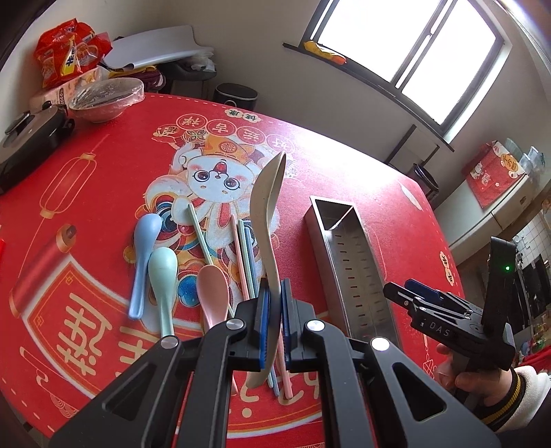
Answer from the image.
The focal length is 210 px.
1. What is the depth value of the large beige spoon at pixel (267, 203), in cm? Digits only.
11.6
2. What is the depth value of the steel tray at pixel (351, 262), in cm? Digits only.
33.7
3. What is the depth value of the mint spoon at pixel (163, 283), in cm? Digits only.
20.4
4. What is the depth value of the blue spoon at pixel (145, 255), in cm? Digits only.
21.7
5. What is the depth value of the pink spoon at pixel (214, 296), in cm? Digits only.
22.0
